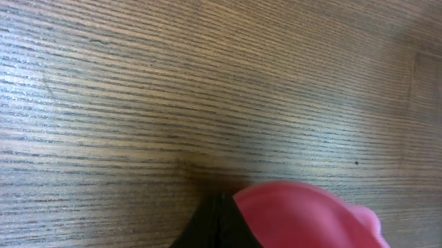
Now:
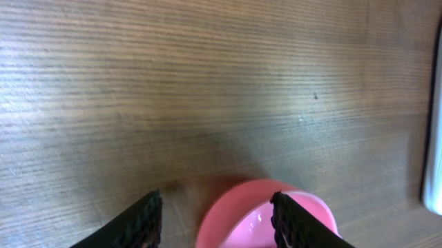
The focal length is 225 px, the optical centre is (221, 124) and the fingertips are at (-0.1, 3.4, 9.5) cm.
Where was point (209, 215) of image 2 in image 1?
out of view
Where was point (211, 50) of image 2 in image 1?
[269, 108]
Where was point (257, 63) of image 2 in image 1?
[307, 125]
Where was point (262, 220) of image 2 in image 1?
out of view
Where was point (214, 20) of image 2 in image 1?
[275, 81]
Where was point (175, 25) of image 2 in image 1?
[241, 82]
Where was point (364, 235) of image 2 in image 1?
out of view
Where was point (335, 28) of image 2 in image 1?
[380, 99]
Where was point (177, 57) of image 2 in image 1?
[238, 111]
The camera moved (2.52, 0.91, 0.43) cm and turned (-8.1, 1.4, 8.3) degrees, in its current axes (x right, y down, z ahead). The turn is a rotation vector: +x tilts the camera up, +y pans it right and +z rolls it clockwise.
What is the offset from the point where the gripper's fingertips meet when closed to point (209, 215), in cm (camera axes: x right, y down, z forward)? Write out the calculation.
In image 1: out of view, so can't triangulate
Depth by eye ≈ 11.9 cm
Right of the camera = (x − centre x) × depth ÷ focal length = (209 − 221) × 11.9 ÷ 225 = -0.6 cm
Down from the camera = (y − centre y) × depth ÷ focal length = (215 − 124) × 11.9 ÷ 225 = 4.8 cm
Offset = (right, down, depth) − fingertips = (-0.6, 4.8, 11.9) − (-0.1, 3.4, 9.5) = (-0.5, 1.4, 2.4) cm
Between the fingers? no
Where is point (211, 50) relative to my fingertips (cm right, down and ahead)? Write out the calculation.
In image 1: (269, 108)
Lens distortion: small
With the camera's turn undone = (269, 108) rotated by (8.1, -1.4, -8.3) degrees = (259, 69)
Disparity in x = 259 − 211 = 48 px
Pixels from centre = 259 − 221 = 38 px
Depth = (focal length × move right − pixels from centre × move ahead) ÷ disparity = (225 × 2.52 − 38 × 0.43) ÷ 48 = (567 − 16.34) ÷ 48 = 550.66 ÷ 48 = 11.5 cm
Right of the camera = (x − centre x) × depth ÷ focal length = (211 − 221) × 11.5 ÷ 225 = -0.5 cm
Down from the camera = (y − centre y) × depth ÷ focal length = (50 − 124) × 11.5 ÷ 225 = -3.8 cm
Offset = (right, down, depth) − fingertips = (-0.5, -3.8, 11.5) − (-0.1, 3.4, 9.5) = (-0.4, -7.2, 2.0) cm
Between the fingers? no
